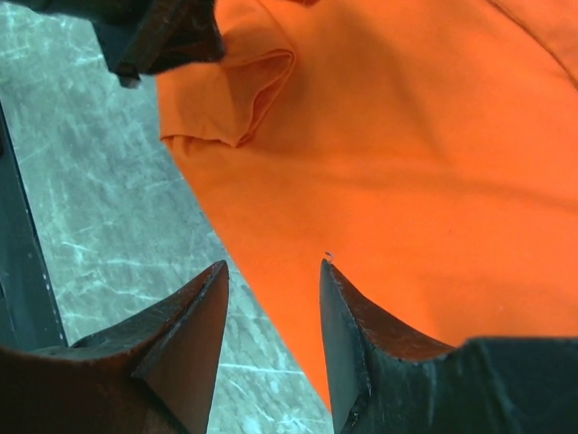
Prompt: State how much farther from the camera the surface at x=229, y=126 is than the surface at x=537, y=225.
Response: Around 2.8 inches

